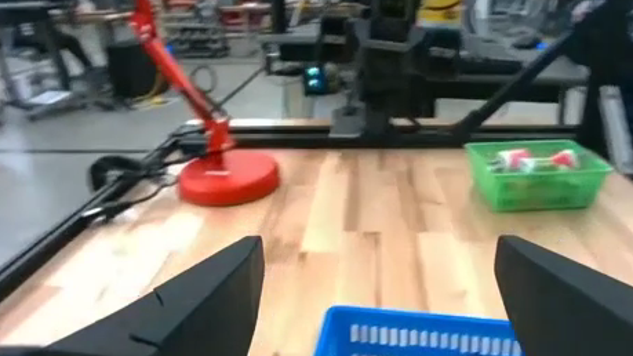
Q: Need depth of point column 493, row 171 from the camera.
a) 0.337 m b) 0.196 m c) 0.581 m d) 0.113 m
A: c
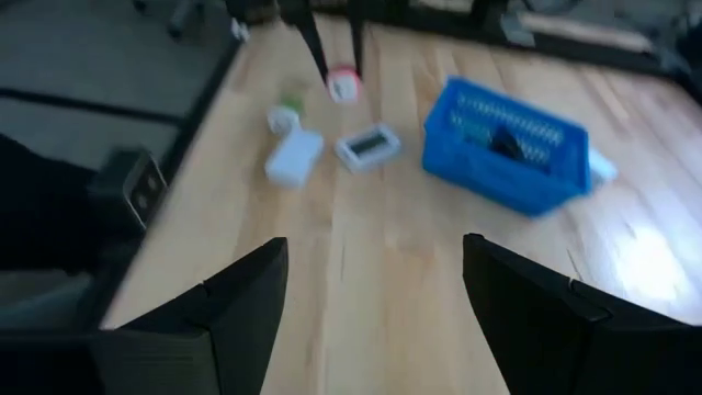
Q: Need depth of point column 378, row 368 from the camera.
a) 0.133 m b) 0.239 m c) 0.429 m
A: b
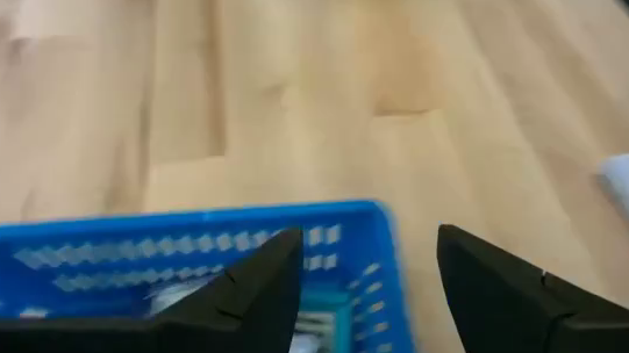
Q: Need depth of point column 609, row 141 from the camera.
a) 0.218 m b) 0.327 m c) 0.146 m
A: a
